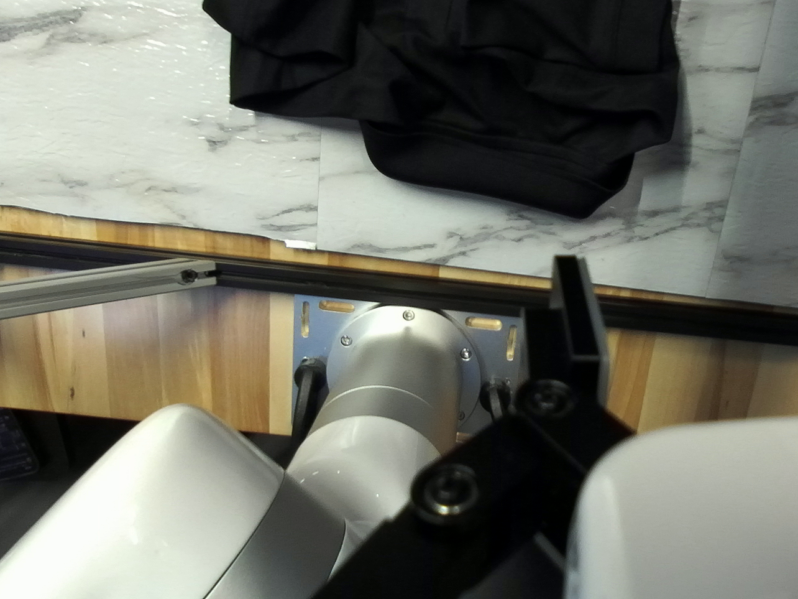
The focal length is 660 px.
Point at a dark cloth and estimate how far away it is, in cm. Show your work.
Position in the image: (474, 38)
Endpoints: (230, 72), (677, 72)
Apparent size = 677 - 230 = 447 px
Actual size ≈ 30.3 cm
Depth = focal length · actual size / apparent size = 660 · 30.3 / 447 = 44.7 cm
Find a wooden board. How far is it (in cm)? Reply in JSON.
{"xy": [114, 359], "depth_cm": 54.9}
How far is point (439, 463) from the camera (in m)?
0.098
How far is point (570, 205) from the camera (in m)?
0.466
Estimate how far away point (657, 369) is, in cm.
54.3
